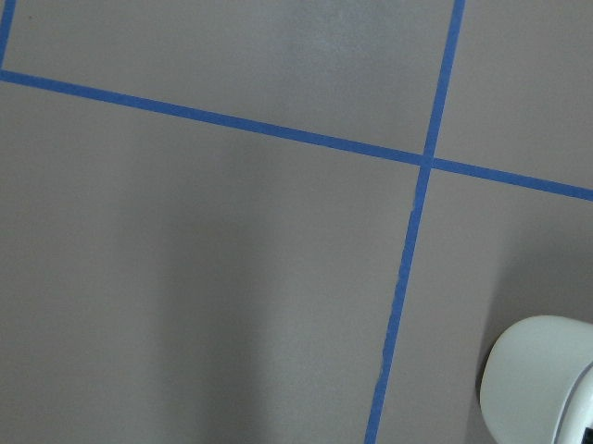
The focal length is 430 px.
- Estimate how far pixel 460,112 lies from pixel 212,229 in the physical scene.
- Close to 25.0 centimetres.
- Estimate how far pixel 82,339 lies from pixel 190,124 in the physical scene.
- Close to 21.8 centimetres.
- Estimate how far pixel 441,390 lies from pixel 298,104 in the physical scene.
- Close to 29.1 centimetres.
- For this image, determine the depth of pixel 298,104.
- Approximately 39.0 centimetres.
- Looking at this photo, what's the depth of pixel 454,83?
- 39.2 centimetres or so.
